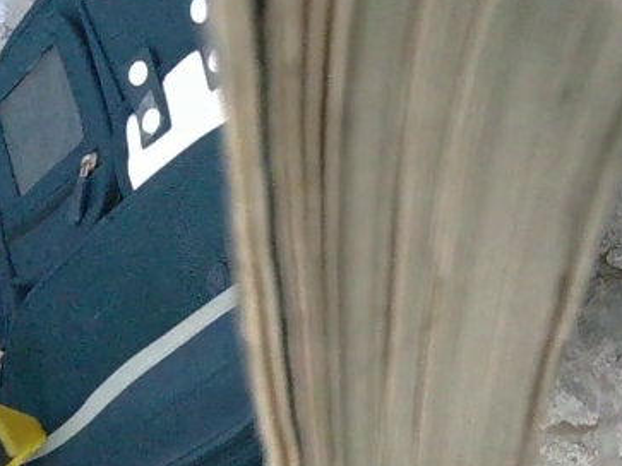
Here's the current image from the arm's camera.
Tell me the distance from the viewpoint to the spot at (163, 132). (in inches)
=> 14.0
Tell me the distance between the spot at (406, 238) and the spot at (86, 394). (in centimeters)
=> 32.4
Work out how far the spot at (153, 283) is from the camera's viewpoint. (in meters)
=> 0.328
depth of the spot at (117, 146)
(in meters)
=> 0.384
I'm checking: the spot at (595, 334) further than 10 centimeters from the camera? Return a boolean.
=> True
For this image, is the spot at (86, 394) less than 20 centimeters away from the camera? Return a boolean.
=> False
